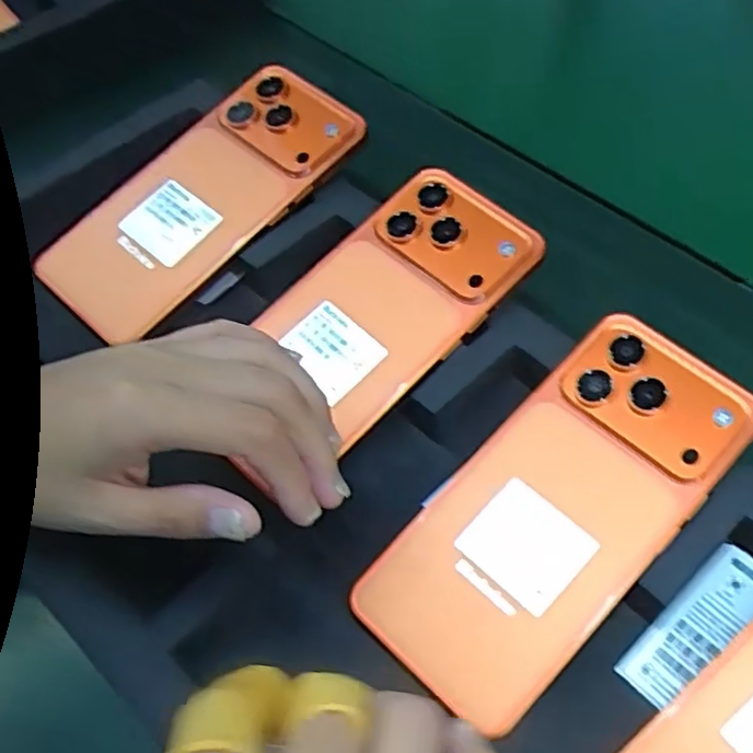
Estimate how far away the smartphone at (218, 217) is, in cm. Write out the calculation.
Opposite edges: (72, 313), (325, 91)
True size across the line of sight ≈ 16.4 cm
Apparent size = √((325 - 72)² + (313 - 91)²) = 337 px
Focal length ≈ 690 px
Depth = focal length × true size / apparent size = 690 × 16.4 / 337 = 33.6 cm
